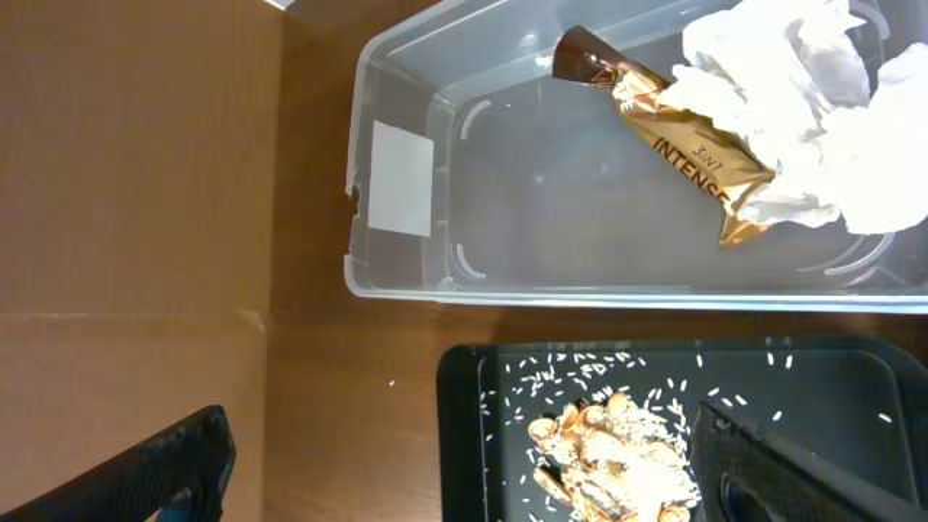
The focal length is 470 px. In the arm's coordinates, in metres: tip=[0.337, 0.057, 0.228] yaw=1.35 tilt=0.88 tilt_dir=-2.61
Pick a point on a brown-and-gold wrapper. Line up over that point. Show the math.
Brown-and-gold wrapper: at (674, 131)
Going straight down, the gripper lands at: (715, 366)
Offset right in the image ~ -0.007 m
Offset up in the image ~ 0.133 m
Image right, in the arm's axes = (cos(yaw), sin(yaw)) = (cos(1.35), sin(1.35)) = (0.219, 0.976)
Image up, in the arm's axes = (-sin(yaw), cos(yaw)) = (-0.976, 0.219)
Move = offset right * image right + offset up * image up = -0.007 * (0.219, 0.976) + 0.133 * (-0.976, 0.219) = (-0.131, 0.022) m
New position = tip + move = (0.337, 0.057) + (-0.131, 0.022) = (0.206, 0.079) m
Distance to move = sqrt((-0.131)**2 + 0.022**2) = 0.133 m
Lined up already (within 0.02 m)? 0.133 >= 0.02, so no
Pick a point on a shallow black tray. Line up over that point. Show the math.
Shallow black tray: at (856, 392)
Going straight down, the gripper lands at: (715, 366)
Offset right in the image ~ 0.062 m
Offset up in the image ~ -0.010 m
Image right, in the arm's axes = (cos(yaw), sin(yaw)) = (cos(1.35), sin(1.35)) = (0.219, 0.976)
Image up, in the arm's axes = (-sin(yaw), cos(yaw)) = (-0.976, 0.219)
Move = offset right * image right + offset up * image up = 0.062 * (0.219, 0.976) + (-0.010) * (-0.976, 0.219) = (0.023, 0.058) m
New position = tip + move = (0.337, 0.057) + (0.023, 0.058) = (0.360, 0.115) m
Distance to move = sqrt(0.023**2 + 0.058**2) = 0.062 m
Lined up already (within 0.02 m)? 0.062 >= 0.02, so no
